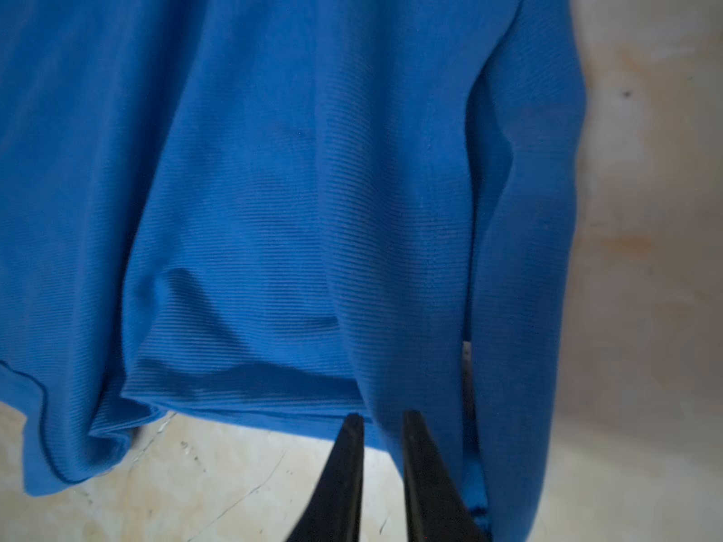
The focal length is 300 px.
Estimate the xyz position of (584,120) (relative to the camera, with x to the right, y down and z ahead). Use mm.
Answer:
(81, -51, 104)

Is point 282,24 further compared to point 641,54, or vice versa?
point 282,24

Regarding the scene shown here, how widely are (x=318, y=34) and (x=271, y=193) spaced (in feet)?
0.19

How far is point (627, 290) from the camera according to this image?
102 millimetres

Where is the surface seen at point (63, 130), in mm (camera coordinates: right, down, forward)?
(-170, -75, 183)

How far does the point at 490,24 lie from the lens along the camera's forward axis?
0.338ft

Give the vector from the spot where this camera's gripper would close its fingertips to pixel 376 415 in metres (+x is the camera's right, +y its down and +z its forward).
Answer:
(0.000, -0.004, 0.007)

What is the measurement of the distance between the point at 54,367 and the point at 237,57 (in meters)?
0.19

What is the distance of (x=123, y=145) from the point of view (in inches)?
6.01

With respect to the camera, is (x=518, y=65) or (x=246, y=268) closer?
(x=518, y=65)

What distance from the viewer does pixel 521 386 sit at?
101 mm

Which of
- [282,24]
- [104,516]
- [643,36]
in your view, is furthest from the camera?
[104,516]

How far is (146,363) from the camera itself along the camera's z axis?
146 millimetres

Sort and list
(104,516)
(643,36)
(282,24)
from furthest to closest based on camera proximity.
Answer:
(104,516) → (282,24) → (643,36)

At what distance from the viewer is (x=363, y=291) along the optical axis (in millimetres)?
102

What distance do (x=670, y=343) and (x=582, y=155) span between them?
6.8 centimetres

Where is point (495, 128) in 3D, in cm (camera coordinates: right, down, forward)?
(5.0, -4.9, 10.8)

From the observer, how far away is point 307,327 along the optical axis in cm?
13.0

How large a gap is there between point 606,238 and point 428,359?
7.5 centimetres

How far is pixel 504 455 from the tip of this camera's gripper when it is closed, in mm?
45

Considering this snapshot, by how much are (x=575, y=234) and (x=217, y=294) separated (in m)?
0.15

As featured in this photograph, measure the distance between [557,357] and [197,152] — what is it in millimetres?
170

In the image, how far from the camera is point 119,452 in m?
0.17

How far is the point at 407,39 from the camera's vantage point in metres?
0.11

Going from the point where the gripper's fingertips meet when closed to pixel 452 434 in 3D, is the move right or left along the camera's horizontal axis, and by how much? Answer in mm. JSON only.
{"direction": "right", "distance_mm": 27}

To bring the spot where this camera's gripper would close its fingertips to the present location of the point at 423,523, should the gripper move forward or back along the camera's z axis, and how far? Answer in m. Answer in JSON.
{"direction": "back", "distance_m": 0.037}

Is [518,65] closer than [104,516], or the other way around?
[518,65]
